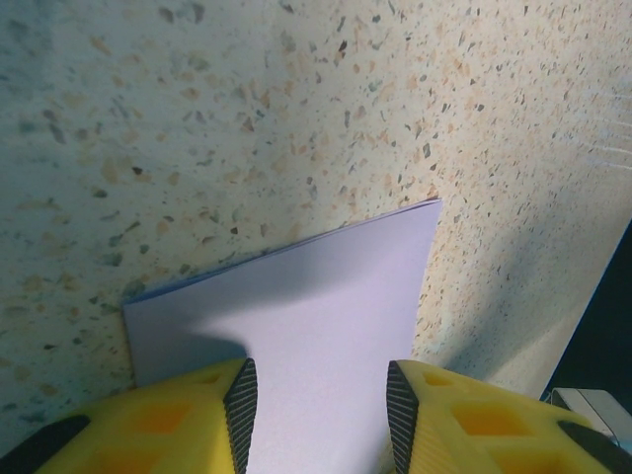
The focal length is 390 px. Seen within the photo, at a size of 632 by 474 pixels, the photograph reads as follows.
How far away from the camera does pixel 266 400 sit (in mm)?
104

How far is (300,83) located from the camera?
7.3 cm

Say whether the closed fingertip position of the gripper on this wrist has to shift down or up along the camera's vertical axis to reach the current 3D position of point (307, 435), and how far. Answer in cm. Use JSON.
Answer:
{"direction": "down", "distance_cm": 3.2}

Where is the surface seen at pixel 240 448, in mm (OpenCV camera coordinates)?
(-16, 45, 80)

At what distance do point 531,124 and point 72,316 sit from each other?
0.547 feet

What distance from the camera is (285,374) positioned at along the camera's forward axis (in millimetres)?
106

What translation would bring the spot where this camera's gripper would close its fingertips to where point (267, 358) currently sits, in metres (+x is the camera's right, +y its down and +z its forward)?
(-0.014, -0.003, 0.005)

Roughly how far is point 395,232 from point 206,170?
65 millimetres

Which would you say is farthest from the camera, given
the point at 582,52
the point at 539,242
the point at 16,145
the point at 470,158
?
the point at 539,242

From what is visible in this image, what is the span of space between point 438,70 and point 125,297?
9.1 centimetres

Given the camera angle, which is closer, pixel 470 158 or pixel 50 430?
pixel 50 430

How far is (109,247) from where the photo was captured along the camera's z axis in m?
0.061

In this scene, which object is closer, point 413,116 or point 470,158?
point 413,116

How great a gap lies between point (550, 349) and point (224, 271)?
462 mm

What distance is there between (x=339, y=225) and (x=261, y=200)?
0.085 feet

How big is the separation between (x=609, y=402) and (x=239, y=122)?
7.96 inches

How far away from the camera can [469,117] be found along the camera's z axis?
11.9cm

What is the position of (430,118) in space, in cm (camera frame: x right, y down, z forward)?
(3.1, -3.2, 10.5)

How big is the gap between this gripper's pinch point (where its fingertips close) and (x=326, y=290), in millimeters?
22

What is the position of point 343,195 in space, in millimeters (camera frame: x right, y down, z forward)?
(7, -10, 93)

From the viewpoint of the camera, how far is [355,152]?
91 millimetres

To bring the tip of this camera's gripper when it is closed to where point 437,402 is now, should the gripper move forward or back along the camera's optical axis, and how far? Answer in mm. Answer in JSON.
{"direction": "back", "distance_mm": 26}

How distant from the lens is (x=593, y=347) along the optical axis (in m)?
0.564

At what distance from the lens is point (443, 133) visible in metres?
0.113

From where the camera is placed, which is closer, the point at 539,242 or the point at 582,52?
the point at 582,52

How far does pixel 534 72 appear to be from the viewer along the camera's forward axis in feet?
0.449

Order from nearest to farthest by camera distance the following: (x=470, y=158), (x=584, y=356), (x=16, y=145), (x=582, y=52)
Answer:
(x=16, y=145) < (x=470, y=158) < (x=582, y=52) < (x=584, y=356)
